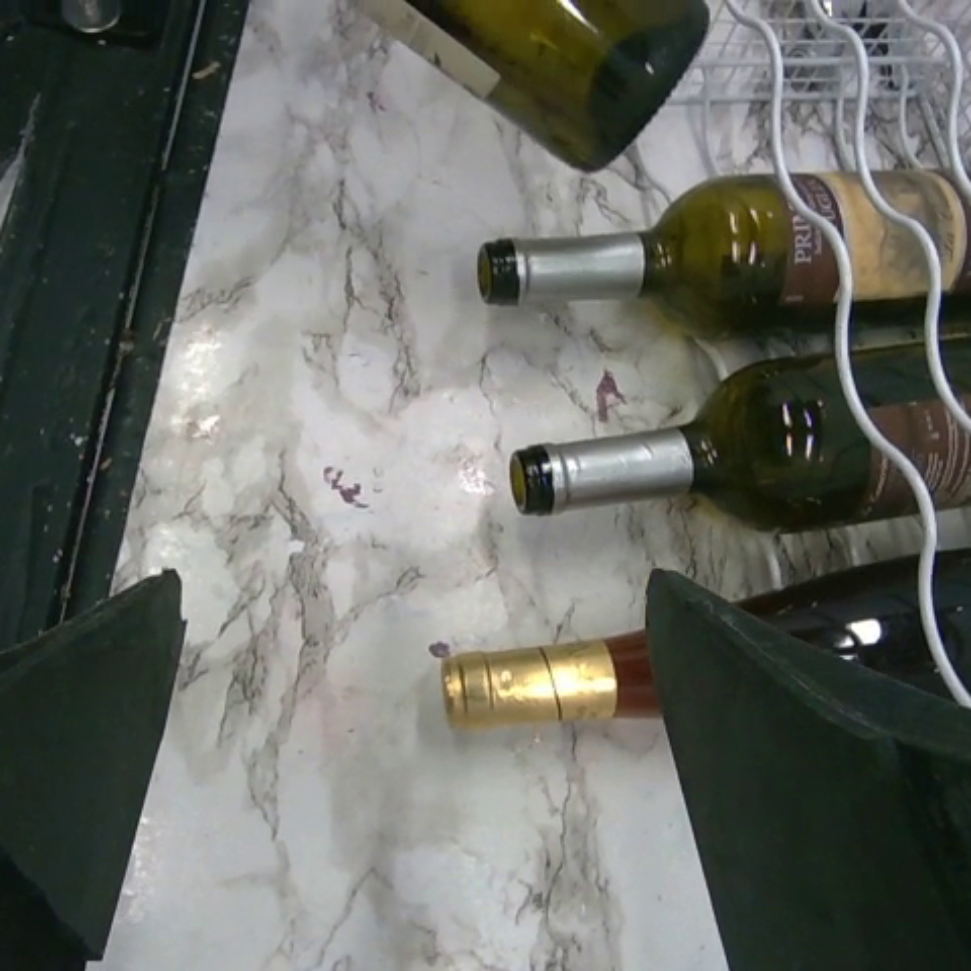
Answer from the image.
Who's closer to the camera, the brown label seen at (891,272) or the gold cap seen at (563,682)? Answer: The gold cap
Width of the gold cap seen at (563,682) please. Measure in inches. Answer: Approx. 1.1 inches
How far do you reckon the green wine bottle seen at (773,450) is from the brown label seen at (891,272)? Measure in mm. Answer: Approx. 103 millimetres
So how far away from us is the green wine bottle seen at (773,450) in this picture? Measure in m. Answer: Approx. 0.312 metres
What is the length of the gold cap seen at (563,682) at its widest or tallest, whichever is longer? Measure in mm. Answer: Approx. 63 millimetres
